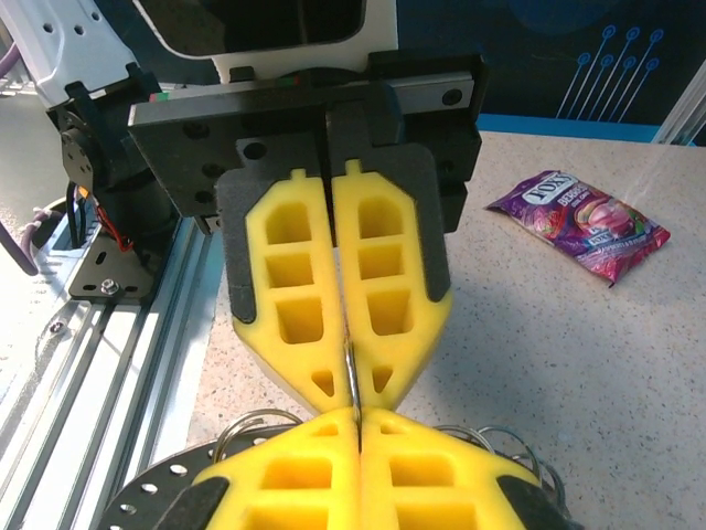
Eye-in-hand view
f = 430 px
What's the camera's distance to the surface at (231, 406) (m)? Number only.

0.32

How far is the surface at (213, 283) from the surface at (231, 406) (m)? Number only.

0.13

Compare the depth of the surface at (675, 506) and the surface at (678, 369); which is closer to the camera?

surface at (675, 506)

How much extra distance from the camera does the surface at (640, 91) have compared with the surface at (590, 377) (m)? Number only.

0.32

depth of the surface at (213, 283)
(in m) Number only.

0.41

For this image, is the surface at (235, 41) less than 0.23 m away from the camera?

yes

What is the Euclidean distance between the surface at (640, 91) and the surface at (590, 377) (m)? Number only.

0.55

